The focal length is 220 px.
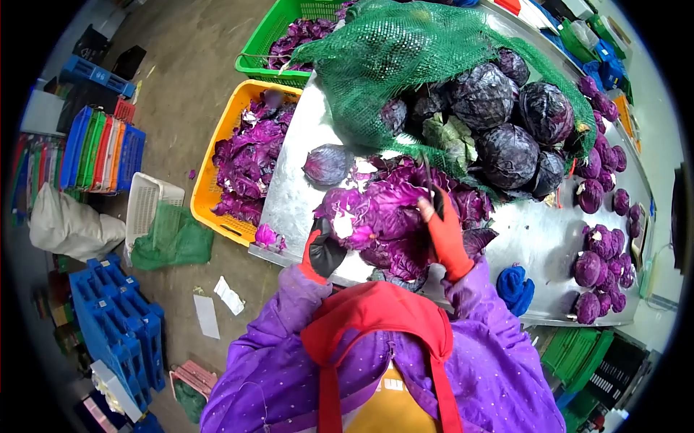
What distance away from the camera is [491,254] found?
0.478 metres

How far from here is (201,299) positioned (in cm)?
118.2

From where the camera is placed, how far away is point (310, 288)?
1.150ft

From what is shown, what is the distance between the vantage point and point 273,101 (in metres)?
0.724

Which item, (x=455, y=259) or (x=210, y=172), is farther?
(x=210, y=172)

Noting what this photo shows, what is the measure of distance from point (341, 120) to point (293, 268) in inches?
11.41

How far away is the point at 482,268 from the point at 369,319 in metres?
0.212

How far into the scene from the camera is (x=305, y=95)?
0.471 meters

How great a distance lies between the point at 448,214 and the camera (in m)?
0.338

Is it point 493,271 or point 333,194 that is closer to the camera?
point 333,194

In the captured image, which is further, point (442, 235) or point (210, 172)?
point (210, 172)

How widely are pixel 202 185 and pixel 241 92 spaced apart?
15.33 inches

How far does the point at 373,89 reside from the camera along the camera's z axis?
12.85 inches

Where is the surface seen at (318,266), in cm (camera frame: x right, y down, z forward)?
(-5.3, 8.2, 37.5)

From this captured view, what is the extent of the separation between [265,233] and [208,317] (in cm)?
121.5

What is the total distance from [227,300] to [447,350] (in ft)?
4.557

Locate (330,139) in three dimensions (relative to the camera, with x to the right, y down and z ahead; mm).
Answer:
(-43, -176, 479)

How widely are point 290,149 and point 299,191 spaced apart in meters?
0.100

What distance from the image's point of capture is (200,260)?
3.850ft

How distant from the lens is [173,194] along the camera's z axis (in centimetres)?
107.0

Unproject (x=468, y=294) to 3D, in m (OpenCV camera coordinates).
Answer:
(0.187, 0.119, 0.301)

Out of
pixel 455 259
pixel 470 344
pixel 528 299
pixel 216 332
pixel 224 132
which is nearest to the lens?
pixel 470 344

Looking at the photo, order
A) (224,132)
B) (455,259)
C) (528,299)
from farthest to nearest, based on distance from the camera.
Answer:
(224,132), (528,299), (455,259)
